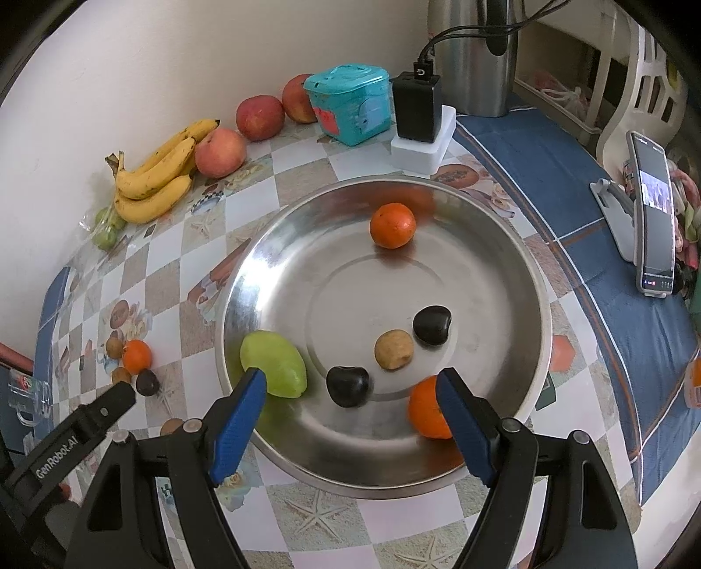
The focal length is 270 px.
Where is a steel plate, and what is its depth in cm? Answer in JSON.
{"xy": [350, 281], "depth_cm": 21.1}
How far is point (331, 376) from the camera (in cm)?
16.6
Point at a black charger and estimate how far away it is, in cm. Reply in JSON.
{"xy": [416, 106], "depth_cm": 18.5}
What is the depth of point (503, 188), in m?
0.22
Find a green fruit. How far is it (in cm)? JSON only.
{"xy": [274, 370], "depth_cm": 16.2}
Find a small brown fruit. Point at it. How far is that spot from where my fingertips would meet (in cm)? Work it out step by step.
Where the fingertips would meet: pixel (351, 375), depth ~ 12.9 cm
Small brown fruit: pixel (393, 349), depth ~ 16.3 cm
Forward = object depth - fingertip depth = 16.3 - 12.9 = 3.4 cm
Right of the fingertips ~ 2.6 cm
Down from the fingertips ~ -0.7 cm
Total distance = sqrt(forward**2 + right**2 + down**2) = sqrt(3.4**2 + 2.6**2 + (-0.7)**2) = 4.3 cm
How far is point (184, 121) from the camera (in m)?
0.32
